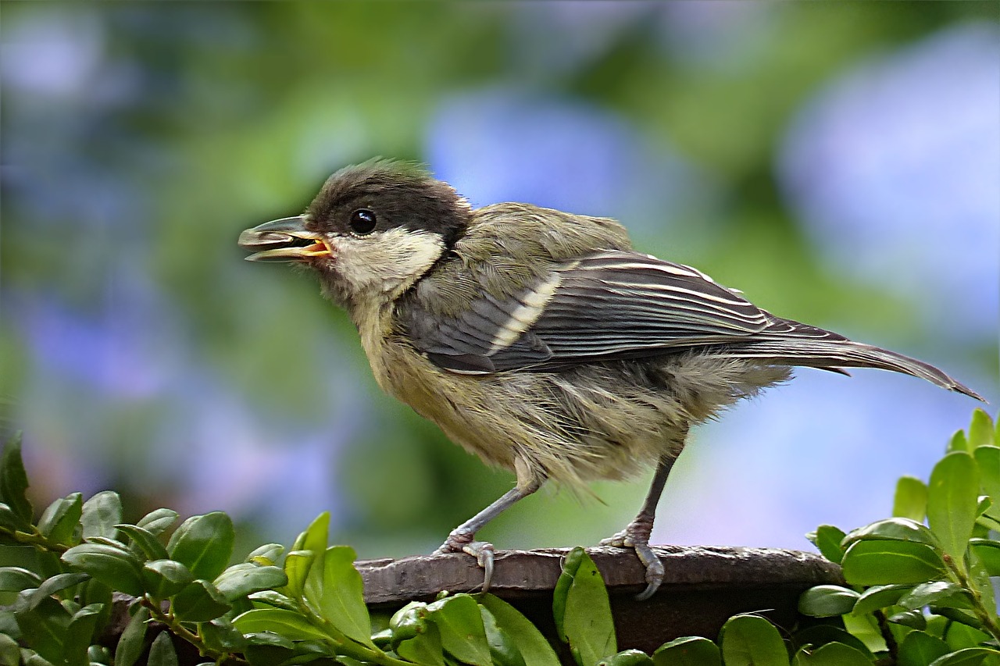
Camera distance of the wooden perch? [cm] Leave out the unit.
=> 24.9
